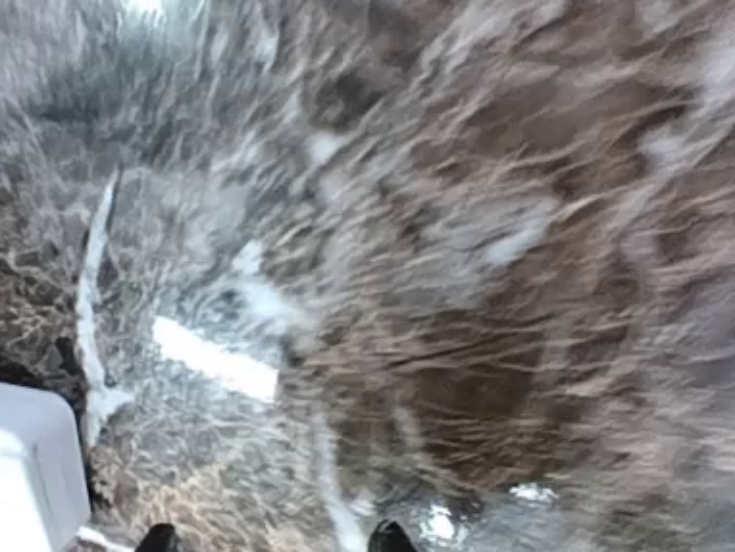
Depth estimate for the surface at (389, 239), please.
11.6 centimetres

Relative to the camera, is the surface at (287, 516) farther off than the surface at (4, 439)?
Yes

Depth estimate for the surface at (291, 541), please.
13.2 centimetres

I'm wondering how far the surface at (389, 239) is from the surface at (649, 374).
5.5 centimetres

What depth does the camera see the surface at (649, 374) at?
11.6 centimetres

